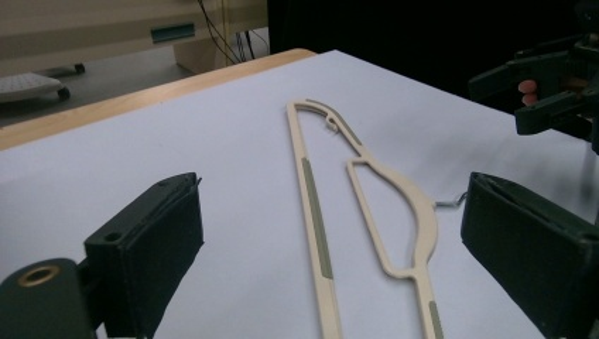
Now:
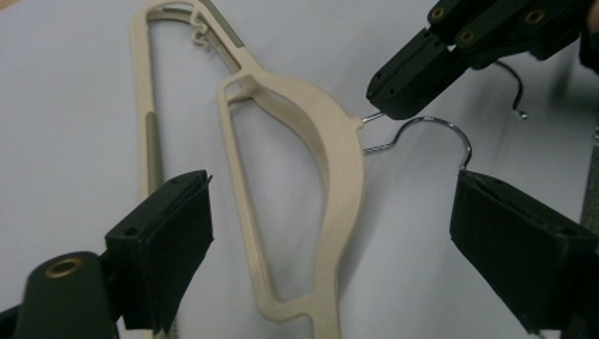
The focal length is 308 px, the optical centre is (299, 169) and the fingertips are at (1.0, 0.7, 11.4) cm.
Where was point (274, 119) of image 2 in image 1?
[382, 179]
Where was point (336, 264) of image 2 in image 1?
[427, 257]
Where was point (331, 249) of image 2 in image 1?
[425, 247]
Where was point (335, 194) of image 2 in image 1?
[422, 224]
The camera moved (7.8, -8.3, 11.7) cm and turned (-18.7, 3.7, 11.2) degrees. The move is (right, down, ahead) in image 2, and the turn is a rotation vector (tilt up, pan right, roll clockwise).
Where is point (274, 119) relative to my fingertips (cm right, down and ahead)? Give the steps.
Match in image 1: (382, 179)
Lens distortion: small
Corrected for the turn = (382, 179) rotated by (18.7, -3.7, -11.2) degrees = (355, 62)
Disparity in x = 355 − 274 = 81 px
Pixels from centre = 355 − 299 = 56 px
Depth = (focal length × move right − pixels from centre × move ahead) / disparity = (308 × 7.8 − 56 × 11.7) / 81 = (2402.4 − 655.2) / 81 = 1747.2 / 81 = 21.6 cm
Right of the camera = (x − centre x) × depth / focal length = (274 − 299) × 21.6 / 308 = -1.8 cm
Down from the camera = (y − centre y) × depth / focal length = (119 − 169) × 21.6 / 308 = -3.5 cm
From the fingertips = (right, down, depth) − fingertips = (-1.8, -3.5, 21.6) − (1.0, 0.7, 11.4) = (-2.8, -4.2, 10.2) cm
Between the fingers? no
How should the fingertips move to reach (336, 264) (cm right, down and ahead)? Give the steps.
Match in image 1: (427, 257)
Lens distortion: small
Corrected for the turn = (427, 257) rotated by (18.7, -3.7, -11.2) degrees = (406, 131)
Disparity in y = 131 − 264 = -133 px
Pixels from centre = 131 − 169 = -38 px
Depth = (focal length × move down − pixels from centre × move ahead) / disparity = (308 × (-8.3) − (-38) × 11.7) / (-133) = (-2556.4 − (-444.6)) / (-133) = -2111.8 / (-133) = 15.9 cm
Right of the camera = (x − centre x) × depth / focal length = (336 − 299) × 15.9 / 308 = 1.9 cm
Down from the camera = (y − centre y) × depth / focal length = (264 − 169) × 15.9 / 308 = 4.9 cm
From the fingertips = (right, down, depth) − fingertips = (1.9, 4.9, 15.9) − (1.0, 0.7, 11.4) = (0.9, 4.2, 4.5) cm
Between the fingers? no
